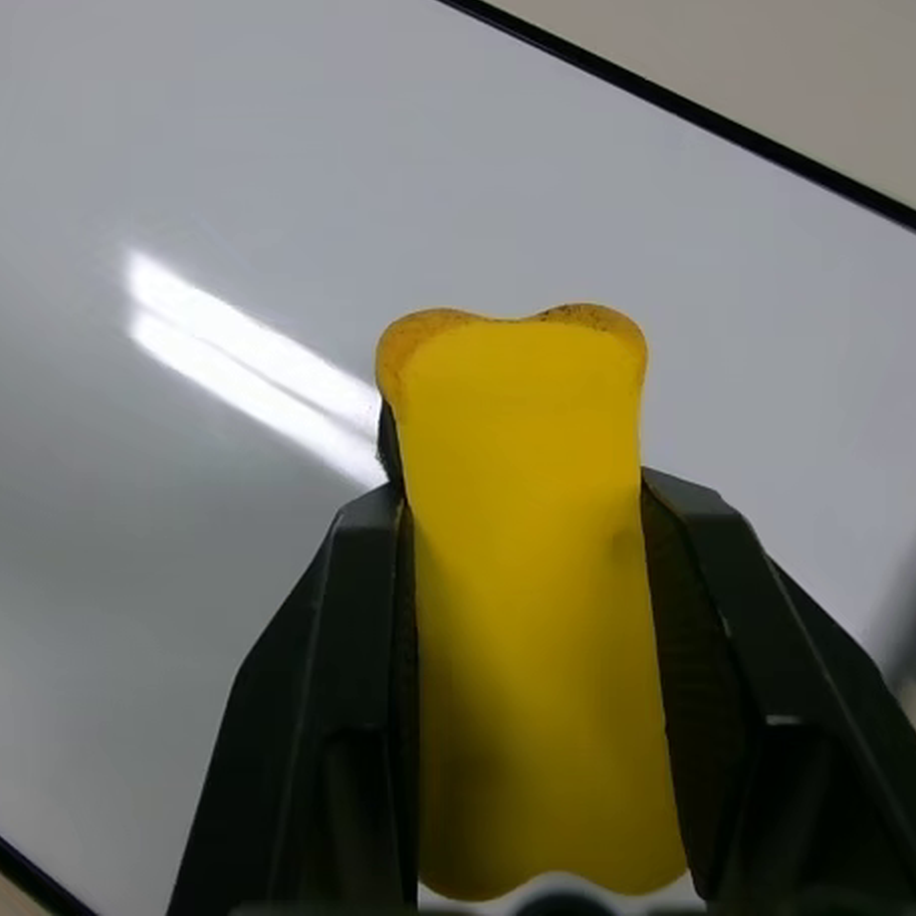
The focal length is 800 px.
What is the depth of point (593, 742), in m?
0.09
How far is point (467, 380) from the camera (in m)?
0.10
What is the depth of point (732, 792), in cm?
6.6
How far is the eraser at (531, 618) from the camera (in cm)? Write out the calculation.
Physical size ≈ 6.2 cm
Edge pixels: (509, 320), (551, 871)
Apparent size = √((551 - 509)² + (871 - 320)²) = 553 px
Distance = focal length · physical size / apparent size = 800 · 6.2 / 553 = 9.0 cm
